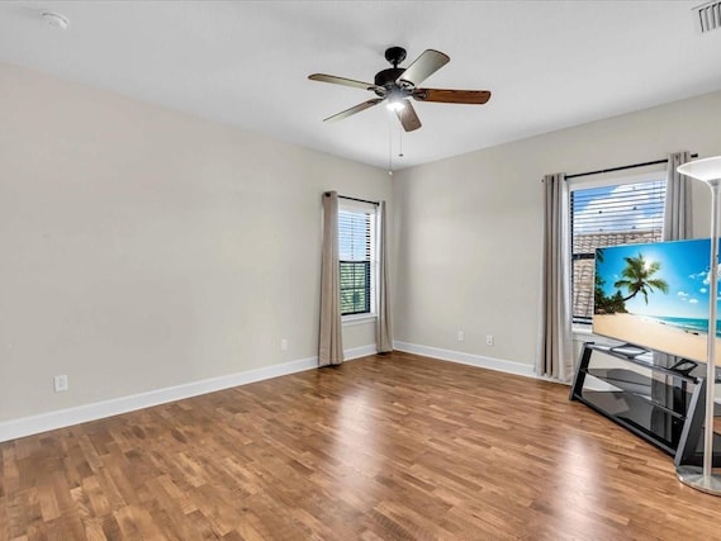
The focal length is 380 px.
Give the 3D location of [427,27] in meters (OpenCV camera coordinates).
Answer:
(0.43, -1.57, 2.42)

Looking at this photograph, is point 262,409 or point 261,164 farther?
point 261,164

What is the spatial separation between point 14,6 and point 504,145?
4.58 metres

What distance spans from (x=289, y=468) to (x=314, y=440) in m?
0.41

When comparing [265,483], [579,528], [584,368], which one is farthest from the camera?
[584,368]

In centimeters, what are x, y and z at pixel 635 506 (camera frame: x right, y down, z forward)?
(149, 128, 203)

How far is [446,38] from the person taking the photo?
256 cm

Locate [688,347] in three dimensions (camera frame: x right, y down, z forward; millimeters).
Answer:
(2336, 550, 2665)

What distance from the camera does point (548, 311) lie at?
4.19 meters

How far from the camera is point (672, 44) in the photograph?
8.53 feet

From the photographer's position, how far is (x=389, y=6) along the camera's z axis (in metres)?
2.24

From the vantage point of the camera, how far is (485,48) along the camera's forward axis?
267cm

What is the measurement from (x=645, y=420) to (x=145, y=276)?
4487 mm

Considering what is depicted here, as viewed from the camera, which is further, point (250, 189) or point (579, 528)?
point (250, 189)

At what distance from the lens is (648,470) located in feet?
7.82

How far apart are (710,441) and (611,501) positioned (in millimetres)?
753

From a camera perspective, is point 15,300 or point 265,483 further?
point 15,300

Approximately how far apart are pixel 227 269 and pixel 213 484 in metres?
2.36

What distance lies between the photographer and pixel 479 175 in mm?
4982

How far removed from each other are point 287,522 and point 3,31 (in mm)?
3533

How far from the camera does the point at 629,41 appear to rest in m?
2.56

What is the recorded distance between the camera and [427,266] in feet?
18.3

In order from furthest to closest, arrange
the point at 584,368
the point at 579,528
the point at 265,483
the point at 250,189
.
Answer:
the point at 250,189 > the point at 584,368 > the point at 265,483 > the point at 579,528
